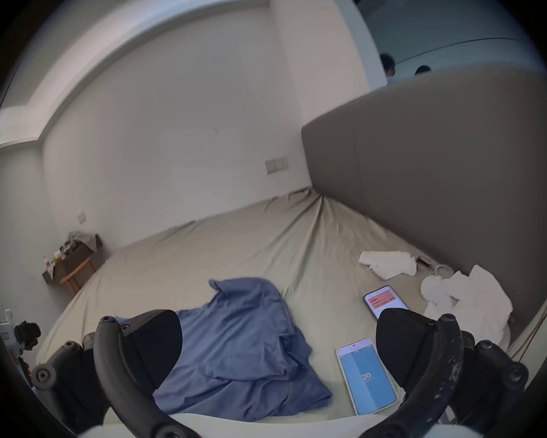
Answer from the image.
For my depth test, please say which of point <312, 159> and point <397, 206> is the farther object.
Point <312, 159>
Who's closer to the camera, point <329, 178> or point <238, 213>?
Point <329, 178>
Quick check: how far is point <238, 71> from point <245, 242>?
Approx. 51.2 inches
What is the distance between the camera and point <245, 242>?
Approx. 31.3 inches
